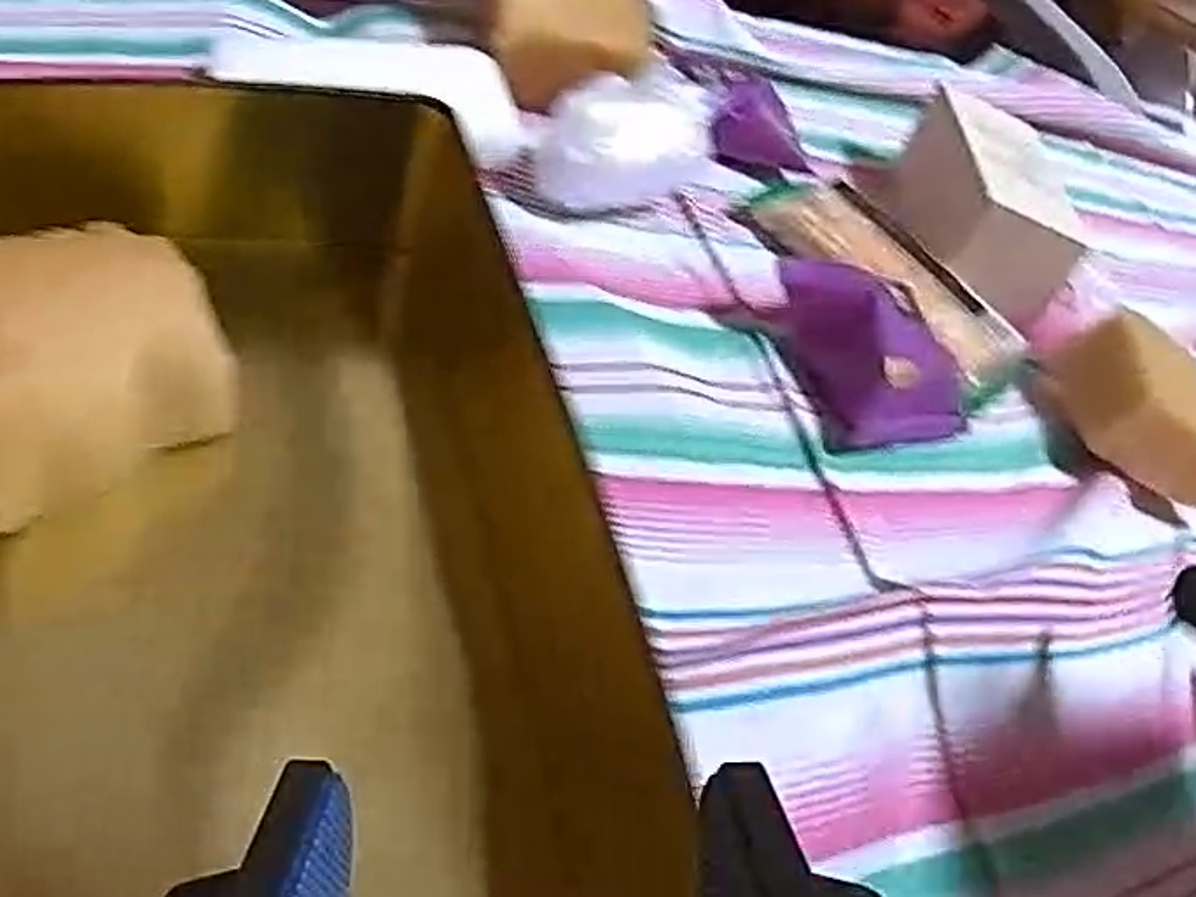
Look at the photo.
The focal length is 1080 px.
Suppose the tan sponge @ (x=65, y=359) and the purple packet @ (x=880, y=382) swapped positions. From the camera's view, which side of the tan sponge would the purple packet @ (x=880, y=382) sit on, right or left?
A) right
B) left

B)

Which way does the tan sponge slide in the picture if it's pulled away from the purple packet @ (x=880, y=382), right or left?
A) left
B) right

A)

